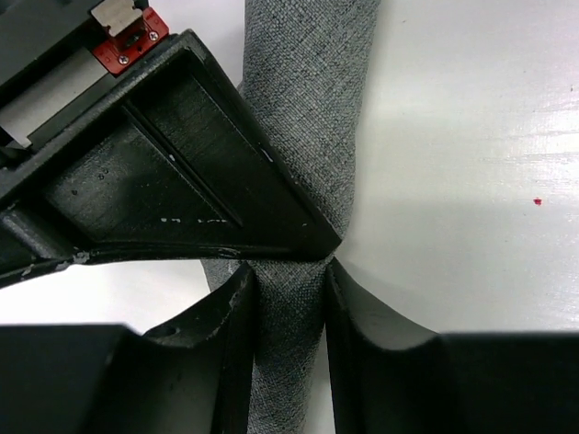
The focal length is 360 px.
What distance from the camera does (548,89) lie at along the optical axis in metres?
0.108

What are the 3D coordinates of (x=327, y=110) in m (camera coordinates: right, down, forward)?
(0.013, -0.037, 0.125)

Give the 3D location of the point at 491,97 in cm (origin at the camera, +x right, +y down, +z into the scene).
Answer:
(6.6, -3.9, 11.7)

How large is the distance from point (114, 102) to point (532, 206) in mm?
123

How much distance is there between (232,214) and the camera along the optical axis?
0.108 meters

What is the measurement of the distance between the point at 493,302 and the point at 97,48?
13.7 cm

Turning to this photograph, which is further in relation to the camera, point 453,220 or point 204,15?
point 204,15

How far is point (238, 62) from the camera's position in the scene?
18.1cm

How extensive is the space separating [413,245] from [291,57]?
0.080 m

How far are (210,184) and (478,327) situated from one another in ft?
0.327

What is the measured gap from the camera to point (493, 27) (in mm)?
116

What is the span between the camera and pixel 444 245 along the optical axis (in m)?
0.126

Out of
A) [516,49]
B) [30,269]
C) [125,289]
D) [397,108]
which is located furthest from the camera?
[125,289]

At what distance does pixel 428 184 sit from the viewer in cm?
12.9

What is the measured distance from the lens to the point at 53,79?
8.6 centimetres

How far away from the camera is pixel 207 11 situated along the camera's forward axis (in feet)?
0.635

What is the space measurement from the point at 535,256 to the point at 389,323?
2.40 inches

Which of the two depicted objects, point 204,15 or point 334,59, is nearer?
point 334,59

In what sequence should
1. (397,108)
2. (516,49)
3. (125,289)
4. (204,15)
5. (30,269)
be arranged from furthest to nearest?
(125,289)
(204,15)
(397,108)
(516,49)
(30,269)

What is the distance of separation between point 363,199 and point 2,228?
0.114 meters

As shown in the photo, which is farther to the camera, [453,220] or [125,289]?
[125,289]

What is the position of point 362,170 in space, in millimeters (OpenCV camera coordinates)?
(29, -19, 144)

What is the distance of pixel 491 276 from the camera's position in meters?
0.118
